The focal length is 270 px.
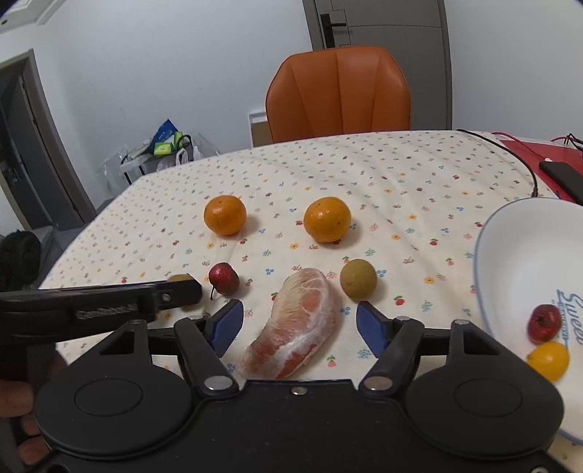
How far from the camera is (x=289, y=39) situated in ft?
4.531

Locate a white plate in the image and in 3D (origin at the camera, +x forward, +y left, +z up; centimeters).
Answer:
[510,262], at (15.4, -15.5, -1.7)

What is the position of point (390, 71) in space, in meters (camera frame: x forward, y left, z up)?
(0.697, -0.283, 0.529)

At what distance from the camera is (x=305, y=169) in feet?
1.180

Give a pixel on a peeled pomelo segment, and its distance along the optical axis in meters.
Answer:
(299, 328), 0.153 meters

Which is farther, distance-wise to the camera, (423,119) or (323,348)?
(423,119)

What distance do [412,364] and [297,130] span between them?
0.918m

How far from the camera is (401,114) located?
723mm

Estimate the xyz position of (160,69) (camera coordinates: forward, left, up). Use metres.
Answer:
(1.514, 1.027, 1.258)

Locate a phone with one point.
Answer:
(563,177)

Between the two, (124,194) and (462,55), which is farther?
(462,55)

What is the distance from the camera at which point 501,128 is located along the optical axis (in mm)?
943

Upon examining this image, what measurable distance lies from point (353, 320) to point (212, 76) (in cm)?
193.8

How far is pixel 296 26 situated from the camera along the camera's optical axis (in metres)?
1.313

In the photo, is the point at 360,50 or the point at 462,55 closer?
the point at 360,50

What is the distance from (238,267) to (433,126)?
1.898 m

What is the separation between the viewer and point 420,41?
1.248 meters

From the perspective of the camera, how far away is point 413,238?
0.719 ft

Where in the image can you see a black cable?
(525, 160)

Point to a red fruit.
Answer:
[544, 320]

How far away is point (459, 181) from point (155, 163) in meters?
2.133

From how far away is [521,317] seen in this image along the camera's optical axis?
130 mm
